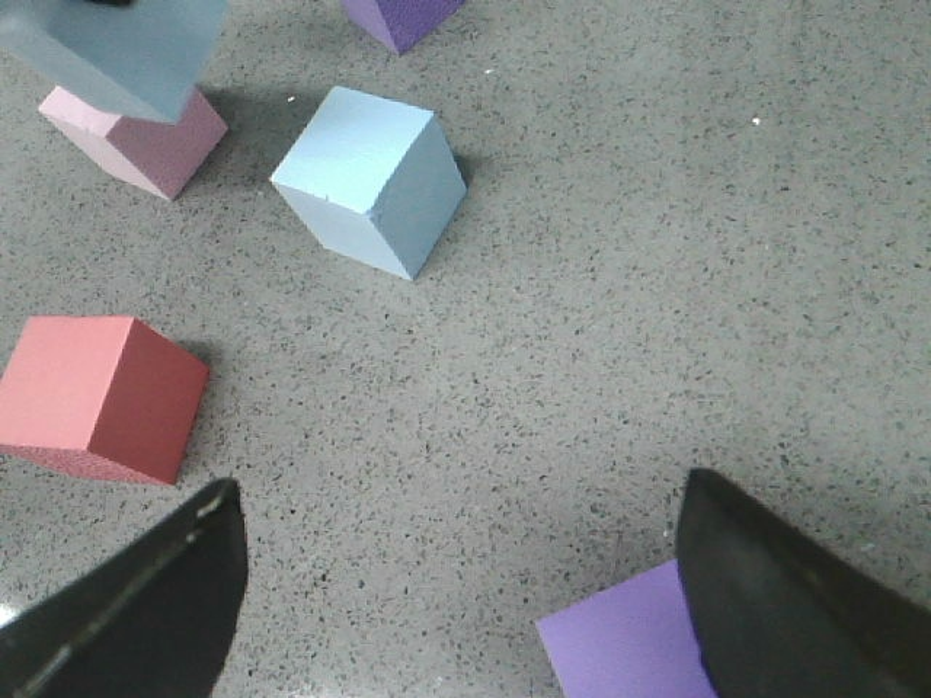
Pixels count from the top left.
What depth does the camera see the held block at x=124, y=44 at? Use centimetres. A rough figure will do. Answer: 29 cm
More than 10 cm wide: is that true of the standing blue block at x=371, y=178? Answer: no
So how far is the held block at x=124, y=44 from the standing blue block at x=371, y=178? Use centimetres. A rough figure will do. Answer: 11 cm
